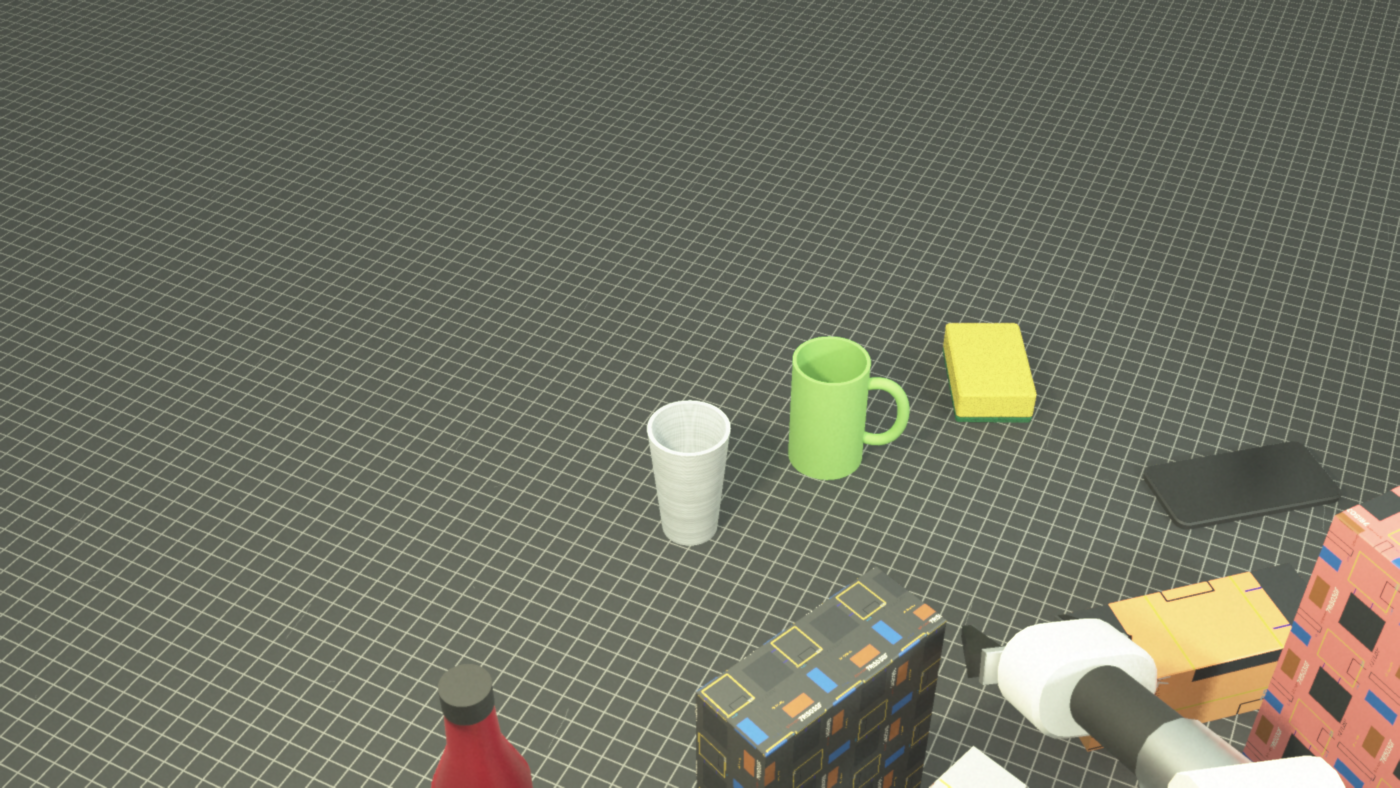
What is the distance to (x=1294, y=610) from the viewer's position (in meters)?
1.07

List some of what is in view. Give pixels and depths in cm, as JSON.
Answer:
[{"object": "sponge", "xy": [988, 373], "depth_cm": 133.7}, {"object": "phone", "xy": [1240, 485], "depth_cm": 126.1}]

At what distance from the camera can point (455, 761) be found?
845 millimetres

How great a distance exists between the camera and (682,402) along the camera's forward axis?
119.0cm

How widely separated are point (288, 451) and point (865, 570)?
1.715ft

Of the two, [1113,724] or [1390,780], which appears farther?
[1390,780]

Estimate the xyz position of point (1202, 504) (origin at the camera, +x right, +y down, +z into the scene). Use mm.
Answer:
(425, 94, 1243)

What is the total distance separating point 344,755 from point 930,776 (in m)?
0.42

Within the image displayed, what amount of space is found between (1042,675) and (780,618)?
34.5cm

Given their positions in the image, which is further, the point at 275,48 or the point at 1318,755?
the point at 275,48

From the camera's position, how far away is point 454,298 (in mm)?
1484

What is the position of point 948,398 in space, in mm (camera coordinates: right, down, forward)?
(231, 4, 1363)

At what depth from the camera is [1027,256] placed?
5.042 feet

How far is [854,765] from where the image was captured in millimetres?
908

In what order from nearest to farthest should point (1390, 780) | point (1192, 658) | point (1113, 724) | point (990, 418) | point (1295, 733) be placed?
point (1113, 724) < point (1390, 780) < point (1295, 733) < point (1192, 658) < point (990, 418)

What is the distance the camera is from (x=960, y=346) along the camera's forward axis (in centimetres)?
136.8

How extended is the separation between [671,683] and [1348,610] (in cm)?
48.2

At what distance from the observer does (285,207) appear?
5.291 feet
